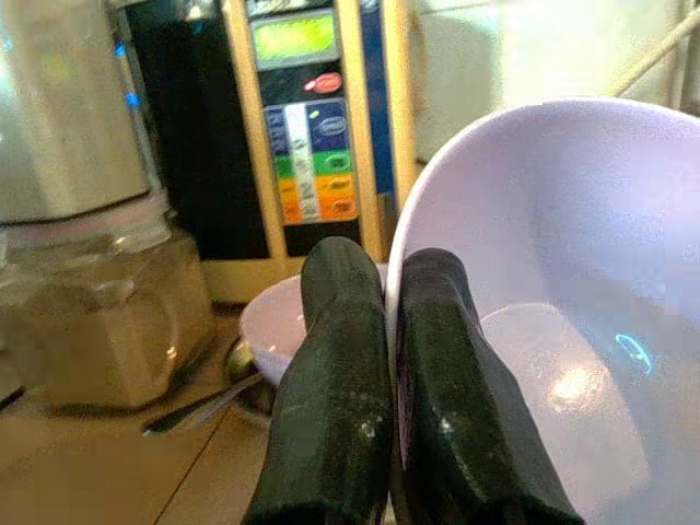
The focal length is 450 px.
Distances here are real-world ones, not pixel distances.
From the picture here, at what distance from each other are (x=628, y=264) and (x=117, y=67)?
0.328 m

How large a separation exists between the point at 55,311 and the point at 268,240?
167mm

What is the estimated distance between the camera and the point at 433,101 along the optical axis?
485 mm

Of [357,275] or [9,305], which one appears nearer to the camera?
[357,275]

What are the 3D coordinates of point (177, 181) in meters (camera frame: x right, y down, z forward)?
(-0.154, -0.072, 0.390)

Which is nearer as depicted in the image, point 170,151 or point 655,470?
point 655,470

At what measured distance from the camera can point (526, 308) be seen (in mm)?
151

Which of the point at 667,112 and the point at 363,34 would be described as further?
the point at 363,34

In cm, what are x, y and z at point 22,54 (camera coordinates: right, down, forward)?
(-18.0, -11.4, 24.0)

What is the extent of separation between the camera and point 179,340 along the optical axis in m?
0.329

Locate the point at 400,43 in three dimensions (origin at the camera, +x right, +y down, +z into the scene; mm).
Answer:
(36, -163, 326)

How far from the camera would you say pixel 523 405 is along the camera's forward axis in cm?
6.0

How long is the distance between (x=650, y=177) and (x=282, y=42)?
28.3 cm

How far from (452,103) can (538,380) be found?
0.405 meters

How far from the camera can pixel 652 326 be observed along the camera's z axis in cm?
14.4

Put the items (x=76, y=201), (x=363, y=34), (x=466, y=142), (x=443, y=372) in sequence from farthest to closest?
(x=363, y=34) → (x=76, y=201) → (x=466, y=142) → (x=443, y=372)

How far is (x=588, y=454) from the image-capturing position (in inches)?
5.31

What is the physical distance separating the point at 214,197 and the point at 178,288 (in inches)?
3.82

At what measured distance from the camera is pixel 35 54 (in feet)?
0.805

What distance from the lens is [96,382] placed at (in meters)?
0.302

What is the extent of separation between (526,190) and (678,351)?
0.070 m

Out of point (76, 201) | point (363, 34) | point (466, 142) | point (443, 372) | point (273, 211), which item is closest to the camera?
point (443, 372)

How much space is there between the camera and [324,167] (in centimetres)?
36.1
